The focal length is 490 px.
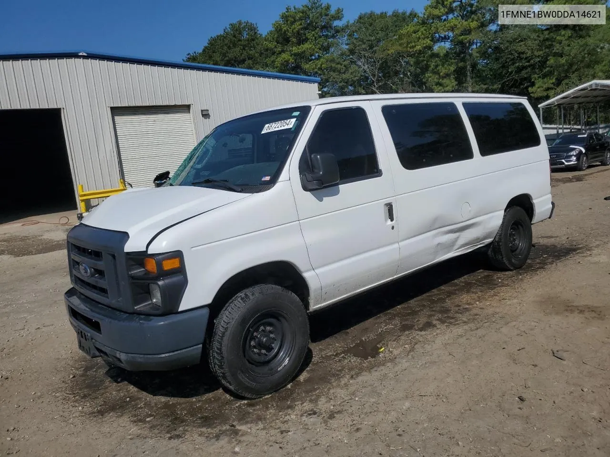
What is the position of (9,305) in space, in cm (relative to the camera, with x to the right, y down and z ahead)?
(-397, 104, 663)

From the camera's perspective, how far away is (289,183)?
12.3ft

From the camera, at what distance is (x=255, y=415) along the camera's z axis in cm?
353

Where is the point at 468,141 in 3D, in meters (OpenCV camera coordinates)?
(1.77, -0.95, 5.35)

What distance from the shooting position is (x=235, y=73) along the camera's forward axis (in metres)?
16.1

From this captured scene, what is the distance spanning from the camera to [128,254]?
10.5 ft

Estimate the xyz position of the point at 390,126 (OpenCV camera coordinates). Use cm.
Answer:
(79, -94, 457)

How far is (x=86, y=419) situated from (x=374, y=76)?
153ft

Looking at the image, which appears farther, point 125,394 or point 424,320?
point 424,320

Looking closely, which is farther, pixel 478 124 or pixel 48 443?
pixel 478 124

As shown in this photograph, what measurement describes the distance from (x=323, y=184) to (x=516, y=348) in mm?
2156

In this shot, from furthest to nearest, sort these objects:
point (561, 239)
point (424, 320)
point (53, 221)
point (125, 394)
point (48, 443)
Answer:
point (53, 221), point (561, 239), point (424, 320), point (125, 394), point (48, 443)

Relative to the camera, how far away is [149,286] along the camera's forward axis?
3.21m

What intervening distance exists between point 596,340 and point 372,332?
1.92m

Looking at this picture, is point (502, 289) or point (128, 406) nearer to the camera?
point (128, 406)

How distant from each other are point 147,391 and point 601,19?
135 ft

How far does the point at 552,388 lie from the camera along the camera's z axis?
3510mm

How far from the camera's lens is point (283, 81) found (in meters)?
17.4

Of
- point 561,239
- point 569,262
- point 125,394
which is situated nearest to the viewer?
point 125,394

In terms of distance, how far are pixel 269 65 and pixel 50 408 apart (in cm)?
5268

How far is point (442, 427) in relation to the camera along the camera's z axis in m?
3.17

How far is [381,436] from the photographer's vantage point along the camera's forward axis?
10.3ft

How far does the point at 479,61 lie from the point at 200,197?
43.9 metres
